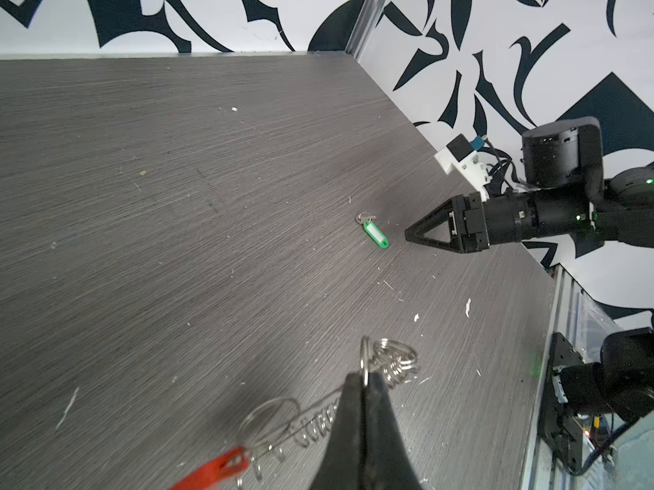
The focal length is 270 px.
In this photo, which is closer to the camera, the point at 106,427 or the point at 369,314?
the point at 106,427

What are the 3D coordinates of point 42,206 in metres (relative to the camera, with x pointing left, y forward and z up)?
(0.247, 0.273, 0.032)

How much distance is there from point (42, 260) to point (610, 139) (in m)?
0.815

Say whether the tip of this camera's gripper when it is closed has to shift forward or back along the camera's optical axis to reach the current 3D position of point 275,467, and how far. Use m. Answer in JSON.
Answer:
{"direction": "forward", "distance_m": 0.146}

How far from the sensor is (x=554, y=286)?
0.561 m

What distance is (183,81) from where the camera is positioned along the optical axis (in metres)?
0.412

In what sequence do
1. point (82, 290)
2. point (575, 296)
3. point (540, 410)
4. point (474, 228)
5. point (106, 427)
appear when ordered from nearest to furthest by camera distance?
point (106, 427), point (82, 290), point (474, 228), point (540, 410), point (575, 296)

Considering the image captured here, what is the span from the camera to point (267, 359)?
0.279 metres

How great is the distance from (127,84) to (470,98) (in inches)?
24.67

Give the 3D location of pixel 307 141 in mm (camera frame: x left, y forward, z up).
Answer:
(28, 457, 162)

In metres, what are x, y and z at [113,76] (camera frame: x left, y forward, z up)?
(0.262, 0.370, 0.198)

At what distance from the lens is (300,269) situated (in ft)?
1.111

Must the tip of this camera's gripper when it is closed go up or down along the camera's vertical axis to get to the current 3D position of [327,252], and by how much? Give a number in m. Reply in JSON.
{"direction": "up", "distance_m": 0.039}

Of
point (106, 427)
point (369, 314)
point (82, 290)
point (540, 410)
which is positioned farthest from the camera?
point (540, 410)

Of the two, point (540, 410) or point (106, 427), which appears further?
point (540, 410)

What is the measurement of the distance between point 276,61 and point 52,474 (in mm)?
583

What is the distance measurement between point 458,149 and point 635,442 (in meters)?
0.568

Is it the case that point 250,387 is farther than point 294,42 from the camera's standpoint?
No

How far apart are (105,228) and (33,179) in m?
0.072

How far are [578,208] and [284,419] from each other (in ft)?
1.186

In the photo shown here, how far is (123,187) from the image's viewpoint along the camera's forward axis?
12.12 inches

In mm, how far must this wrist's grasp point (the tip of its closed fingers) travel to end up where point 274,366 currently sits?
202

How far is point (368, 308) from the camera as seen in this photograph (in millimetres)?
350

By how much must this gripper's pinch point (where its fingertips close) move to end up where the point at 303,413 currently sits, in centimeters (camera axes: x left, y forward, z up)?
(3.2, 17.2, -10.1)

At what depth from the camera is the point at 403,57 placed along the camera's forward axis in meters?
0.640

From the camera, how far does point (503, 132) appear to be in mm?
566

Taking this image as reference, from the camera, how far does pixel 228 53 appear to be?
496mm
